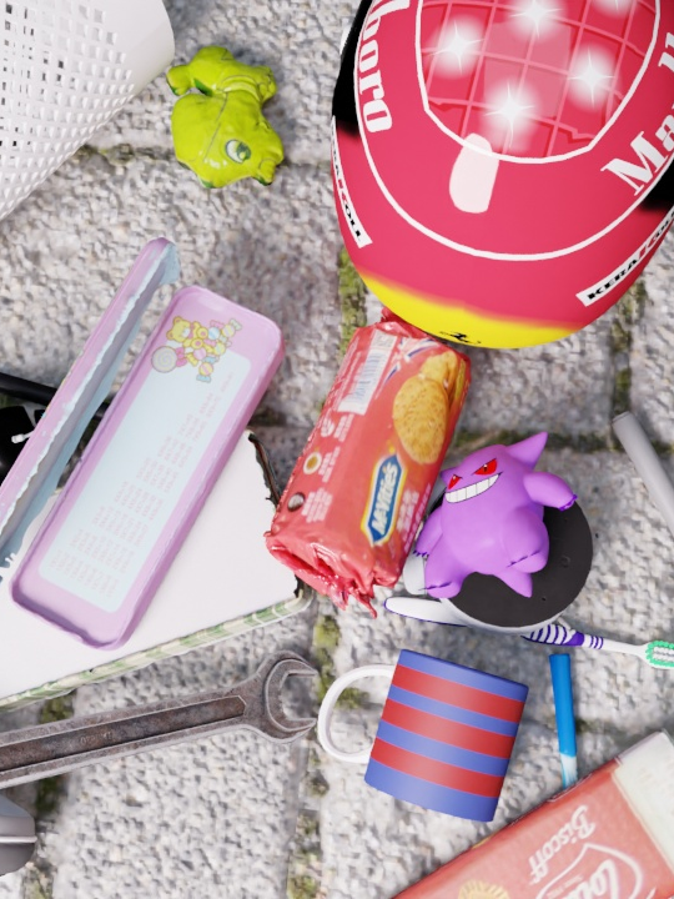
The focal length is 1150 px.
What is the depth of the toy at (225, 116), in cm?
72.5
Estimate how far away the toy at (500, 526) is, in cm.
62.4
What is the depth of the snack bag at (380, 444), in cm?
65.0
